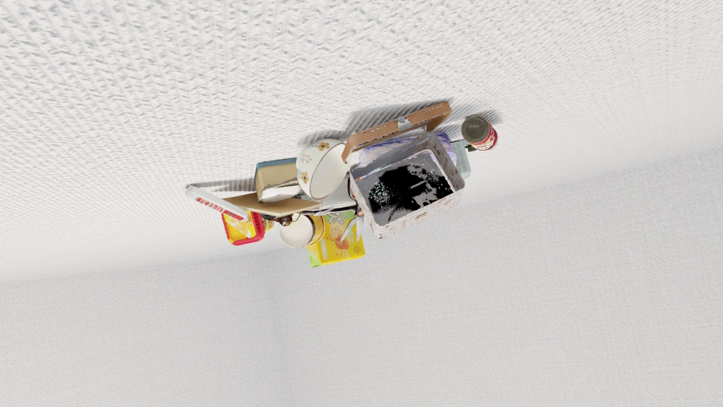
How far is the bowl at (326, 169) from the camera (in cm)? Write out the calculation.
Edges: (323, 139), (323, 198)
True size ~ 10.6 cm
Apparent size = 198 - 139 = 59 px
Focal length ~ 520 px
Distance = focal length * true size / apparent size = 520 * 10.6 / 59 = 93.4 cm
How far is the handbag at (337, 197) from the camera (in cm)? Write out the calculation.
Edges: (297, 194), (354, 194)
True size ~ 14.5 cm
Apparent size = 354 - 297 = 57 px
Distance = focal length * true size / apparent size = 520 * 14.5 / 57 = 132.3 cm
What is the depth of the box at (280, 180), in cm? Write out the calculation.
Edges: (255, 183), (297, 177)
True size ~ 8.8 cm
Apparent size = sqrt((297 - 255)**2 + (183 - 177)**2) = 42 px
Distance = focal length * true size / apparent size = 520 * 8.8 / 42 = 109.0 cm
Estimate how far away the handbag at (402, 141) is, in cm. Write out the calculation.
Edges: (357, 154), (454, 151)
True size ~ 19.7 cm
Apparent size = sqrt((454 - 357)**2 + (154 - 151)**2) = 97 px
Distance = focal length * true size / apparent size = 520 * 19.7 / 97 = 105.6 cm
